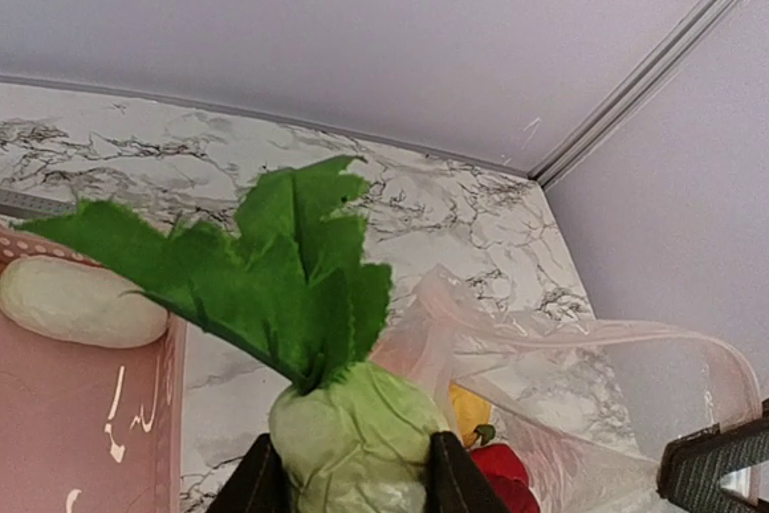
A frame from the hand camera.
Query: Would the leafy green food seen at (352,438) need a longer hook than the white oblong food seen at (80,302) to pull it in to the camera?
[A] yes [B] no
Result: B
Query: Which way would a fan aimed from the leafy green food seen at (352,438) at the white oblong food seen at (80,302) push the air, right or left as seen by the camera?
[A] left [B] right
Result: A
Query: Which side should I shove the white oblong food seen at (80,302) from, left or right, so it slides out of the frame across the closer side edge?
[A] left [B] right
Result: B
